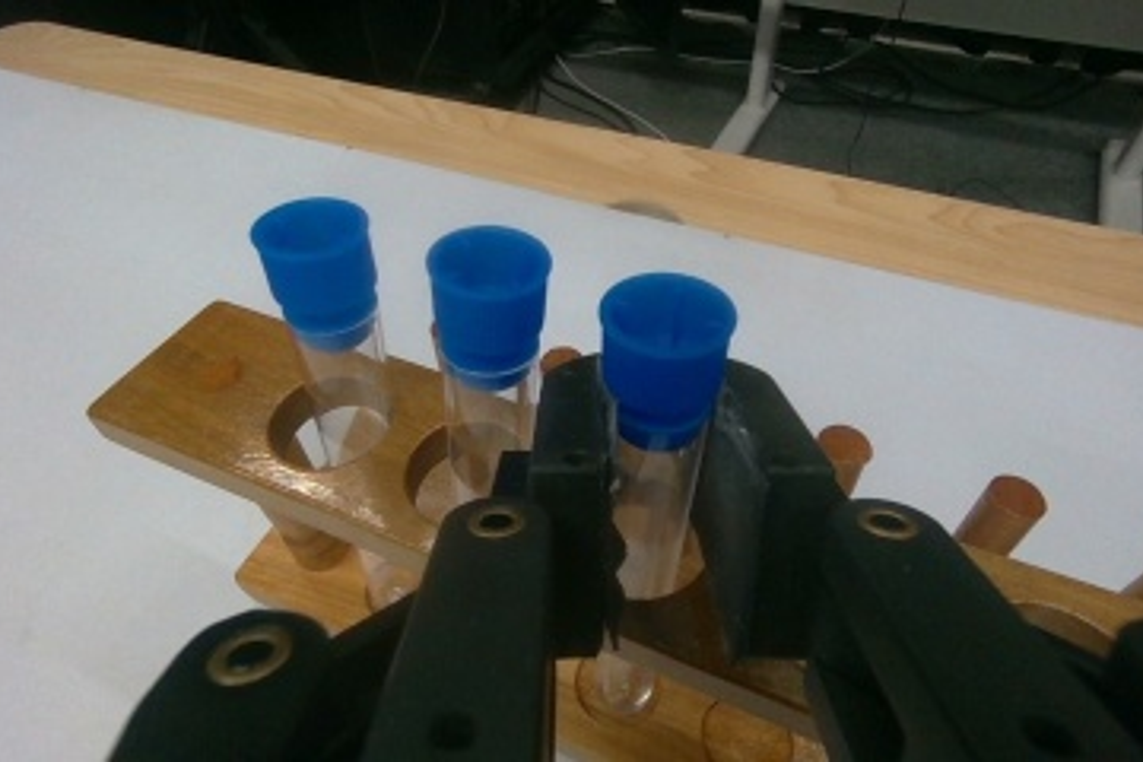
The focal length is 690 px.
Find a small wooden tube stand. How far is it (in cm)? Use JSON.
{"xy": [198, 411], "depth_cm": 12.8}
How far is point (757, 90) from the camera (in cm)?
154.9
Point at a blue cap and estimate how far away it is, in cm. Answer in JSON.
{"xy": [665, 312], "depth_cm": 7.4}
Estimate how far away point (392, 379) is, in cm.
13.1
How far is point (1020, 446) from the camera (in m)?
0.219
